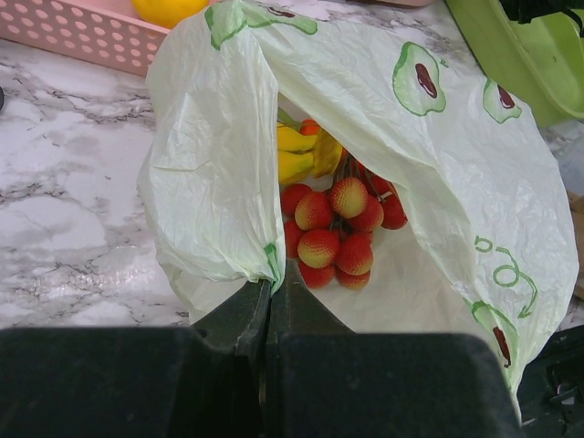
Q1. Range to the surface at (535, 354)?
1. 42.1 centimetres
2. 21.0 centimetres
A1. 2. 21.0 centimetres

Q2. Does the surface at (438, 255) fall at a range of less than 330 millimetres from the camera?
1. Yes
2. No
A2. 1. Yes

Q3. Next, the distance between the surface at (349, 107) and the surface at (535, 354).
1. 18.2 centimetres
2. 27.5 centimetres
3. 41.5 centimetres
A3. 1. 18.2 centimetres

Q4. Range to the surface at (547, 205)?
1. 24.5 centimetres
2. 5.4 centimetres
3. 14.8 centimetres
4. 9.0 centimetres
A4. 1. 24.5 centimetres

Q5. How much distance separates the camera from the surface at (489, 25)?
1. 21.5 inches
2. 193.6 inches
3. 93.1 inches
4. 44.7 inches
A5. 1. 21.5 inches

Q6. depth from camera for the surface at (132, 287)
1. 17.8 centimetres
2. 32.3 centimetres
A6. 2. 32.3 centimetres

